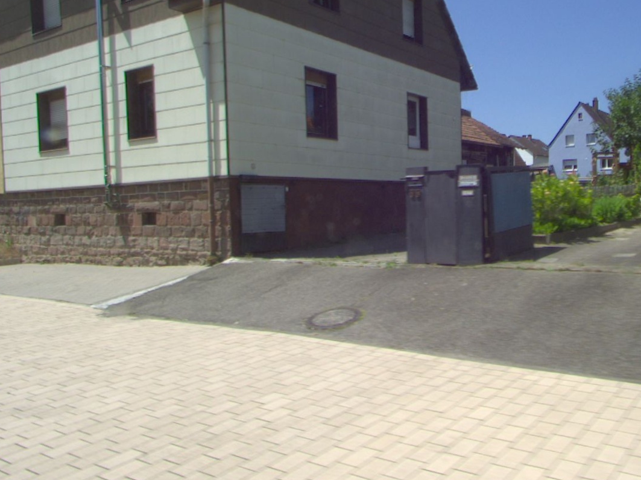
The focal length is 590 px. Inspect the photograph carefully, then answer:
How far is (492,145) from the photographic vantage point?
29099 millimetres

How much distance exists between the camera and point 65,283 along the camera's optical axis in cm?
1211

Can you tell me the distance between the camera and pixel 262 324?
24.5 ft

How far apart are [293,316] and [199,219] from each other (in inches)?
209

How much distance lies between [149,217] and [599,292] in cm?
1007

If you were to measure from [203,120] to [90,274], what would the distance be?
392 centimetres

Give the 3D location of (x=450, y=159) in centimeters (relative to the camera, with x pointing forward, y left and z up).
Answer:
(1766, -399, 237)

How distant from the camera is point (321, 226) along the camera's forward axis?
528 inches

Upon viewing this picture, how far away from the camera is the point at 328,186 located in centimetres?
1360

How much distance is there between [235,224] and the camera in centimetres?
1173

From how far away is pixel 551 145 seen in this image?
2535 inches

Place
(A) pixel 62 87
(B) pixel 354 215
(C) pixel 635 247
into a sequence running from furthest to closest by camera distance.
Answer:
(A) pixel 62 87 > (B) pixel 354 215 > (C) pixel 635 247

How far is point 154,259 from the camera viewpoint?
13404 millimetres

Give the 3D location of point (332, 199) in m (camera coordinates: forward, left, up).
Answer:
(13.72, -0.30, 0.89)

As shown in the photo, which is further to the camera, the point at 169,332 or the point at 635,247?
the point at 635,247

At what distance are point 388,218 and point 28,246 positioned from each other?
962cm

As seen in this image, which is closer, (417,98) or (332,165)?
(332,165)

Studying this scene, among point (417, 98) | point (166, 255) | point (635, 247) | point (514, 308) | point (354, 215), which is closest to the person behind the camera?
point (514, 308)

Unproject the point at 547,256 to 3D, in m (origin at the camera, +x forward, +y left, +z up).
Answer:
(8.63, -3.45, -0.25)

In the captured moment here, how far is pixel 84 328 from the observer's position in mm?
8167

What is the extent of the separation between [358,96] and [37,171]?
8.52 meters

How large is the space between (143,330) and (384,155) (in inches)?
350

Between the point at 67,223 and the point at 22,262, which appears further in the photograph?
the point at 22,262
